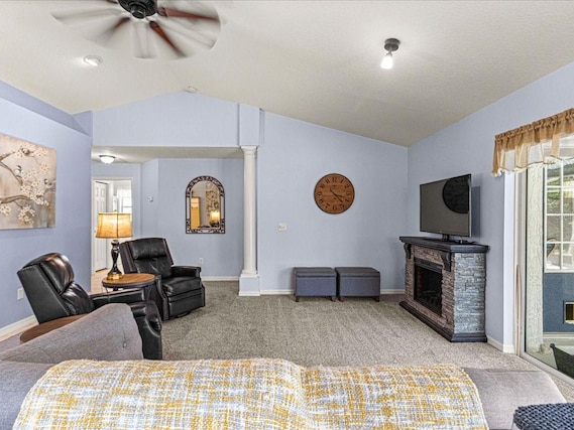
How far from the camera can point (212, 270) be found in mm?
6623

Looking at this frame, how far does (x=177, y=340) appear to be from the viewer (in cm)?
341

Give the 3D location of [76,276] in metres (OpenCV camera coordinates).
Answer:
(-2.88, 0.84, 4.80)

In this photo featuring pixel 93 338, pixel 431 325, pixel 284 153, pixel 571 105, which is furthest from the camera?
pixel 284 153

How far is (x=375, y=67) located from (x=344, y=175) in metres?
2.46

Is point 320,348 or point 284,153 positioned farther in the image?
point 284,153

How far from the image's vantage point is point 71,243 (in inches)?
188

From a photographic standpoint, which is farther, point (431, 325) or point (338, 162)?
point (338, 162)

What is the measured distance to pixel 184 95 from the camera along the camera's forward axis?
530 cm

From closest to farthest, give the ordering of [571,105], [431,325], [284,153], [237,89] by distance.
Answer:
[571,105]
[431,325]
[237,89]
[284,153]

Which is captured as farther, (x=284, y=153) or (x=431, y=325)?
(x=284, y=153)

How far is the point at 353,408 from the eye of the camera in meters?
0.75

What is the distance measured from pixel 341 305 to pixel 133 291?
2771 mm

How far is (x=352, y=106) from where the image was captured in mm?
4339

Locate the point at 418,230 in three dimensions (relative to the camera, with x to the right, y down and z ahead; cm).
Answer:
(189, 22, 514)

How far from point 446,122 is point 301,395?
4070 mm

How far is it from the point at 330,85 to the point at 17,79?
336 centimetres

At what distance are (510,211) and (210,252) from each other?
4.93 m

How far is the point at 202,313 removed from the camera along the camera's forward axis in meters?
4.37

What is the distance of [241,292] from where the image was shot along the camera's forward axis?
5.35 m

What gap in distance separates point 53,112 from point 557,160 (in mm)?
5453

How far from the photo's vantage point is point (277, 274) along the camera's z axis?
5.47m

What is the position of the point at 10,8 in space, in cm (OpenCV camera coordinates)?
(-219, -164, 277)
